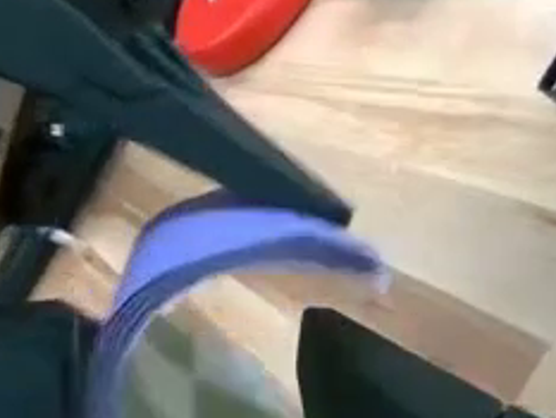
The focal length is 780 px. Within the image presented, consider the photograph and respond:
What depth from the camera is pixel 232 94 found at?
531 mm

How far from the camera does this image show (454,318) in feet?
1.03

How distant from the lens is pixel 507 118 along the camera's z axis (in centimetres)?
34.3

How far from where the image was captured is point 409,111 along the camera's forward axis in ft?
1.28

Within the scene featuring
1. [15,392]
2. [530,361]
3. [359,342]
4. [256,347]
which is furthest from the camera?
[256,347]

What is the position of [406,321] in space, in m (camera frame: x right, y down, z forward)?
(0.050, 0.046, 0.331)

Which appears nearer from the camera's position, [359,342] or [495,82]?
[359,342]

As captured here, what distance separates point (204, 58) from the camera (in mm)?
552

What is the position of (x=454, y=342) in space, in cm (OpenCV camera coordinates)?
(6.4, 5.0, 30.9)

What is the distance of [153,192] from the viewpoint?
1.827 feet

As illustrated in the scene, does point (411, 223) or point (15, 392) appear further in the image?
point (411, 223)

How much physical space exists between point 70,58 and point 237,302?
0.29 metres

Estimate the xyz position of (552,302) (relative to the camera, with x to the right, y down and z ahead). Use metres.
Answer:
(0.092, 0.032, 0.288)

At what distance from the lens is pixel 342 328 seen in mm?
100

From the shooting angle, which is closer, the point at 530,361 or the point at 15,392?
the point at 15,392

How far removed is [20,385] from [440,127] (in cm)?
31.3

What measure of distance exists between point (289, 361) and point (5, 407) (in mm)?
304

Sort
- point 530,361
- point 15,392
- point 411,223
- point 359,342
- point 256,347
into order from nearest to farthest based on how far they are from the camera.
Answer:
point 15,392
point 359,342
point 530,361
point 411,223
point 256,347

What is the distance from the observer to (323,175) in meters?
0.42

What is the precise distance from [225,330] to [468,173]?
152mm

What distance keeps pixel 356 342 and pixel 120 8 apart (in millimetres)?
89

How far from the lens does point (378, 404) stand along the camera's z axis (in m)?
0.08

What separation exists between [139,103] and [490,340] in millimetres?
193
